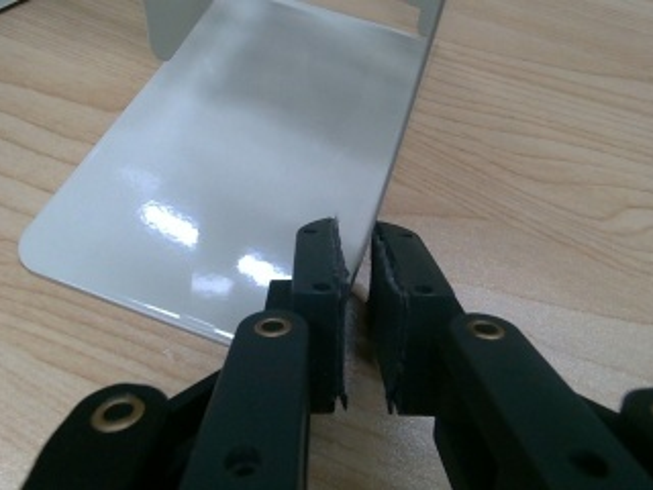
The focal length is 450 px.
> Determine whether the point at (272,47) or the point at (213,158) is closer to the camera.
The point at (213,158) is closest.
> Determine whether the point at (541,456) or the point at (386,119) is closer to the camera.
The point at (541,456) is closest.
> Determine whether the point at (294,292) or the point at (174,135) is closer to the camera.
The point at (294,292) is closest.
> i need the depth for the point at (317,464)
That's 0.09 meters.
> How far apart, point to point, are the point at (174,135) and the point at (386,119)?
0.07 meters or so.
> What is the Euclidean distance between the point at (541,456) and the point at (317,464)?
It's about 0.06 meters.
> how far apart the point at (272,47) and the point at (294,292)
I'd say 0.12 meters.
